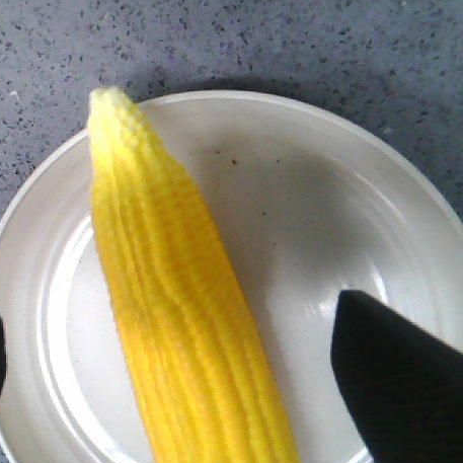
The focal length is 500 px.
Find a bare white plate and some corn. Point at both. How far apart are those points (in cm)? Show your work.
Bare white plate: pixel (322, 212), depth ≈ 19.1 cm
Corn: pixel (212, 409), depth ≈ 15.2 cm
Difference in the image plane ≈ 7.4 cm
Depth difference = 19.1 - 15.2 = 3.9 cm
Straight-line distance = sqrt(difference in the image plane^2 + depth difference^2) = sqrt(7.4^2 + 3.9^2) = 8.4 cm
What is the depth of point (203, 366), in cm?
15.2
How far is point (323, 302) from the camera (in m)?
0.196
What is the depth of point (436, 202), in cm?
16.6
